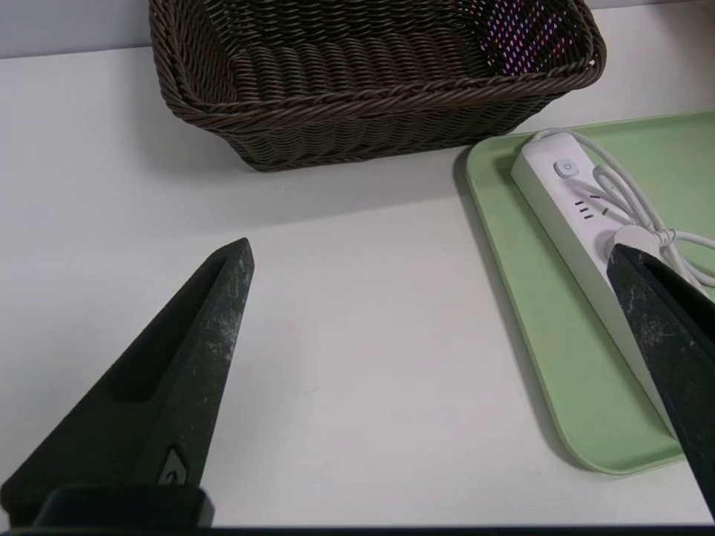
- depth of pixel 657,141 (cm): 41.0
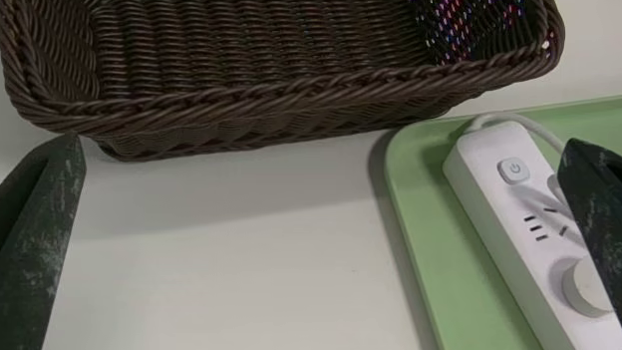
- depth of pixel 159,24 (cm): 44.2
